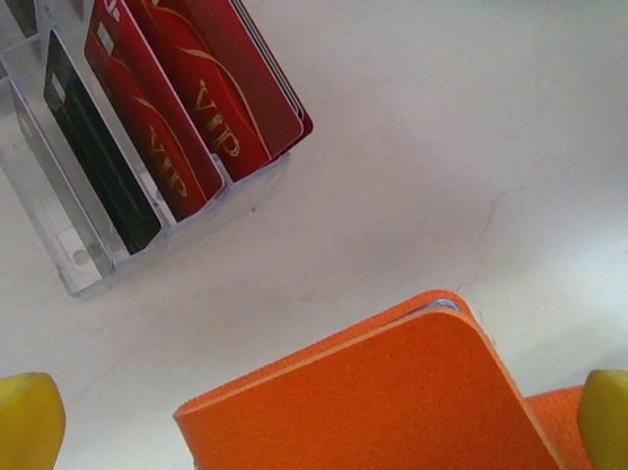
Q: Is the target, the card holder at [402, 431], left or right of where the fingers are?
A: Right
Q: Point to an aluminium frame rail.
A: I can't see the aluminium frame rail here.
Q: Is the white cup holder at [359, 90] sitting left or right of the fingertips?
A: There isn't a white cup holder in this view.
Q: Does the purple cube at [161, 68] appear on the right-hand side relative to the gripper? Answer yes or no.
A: No purple cube in view, so I can't say.
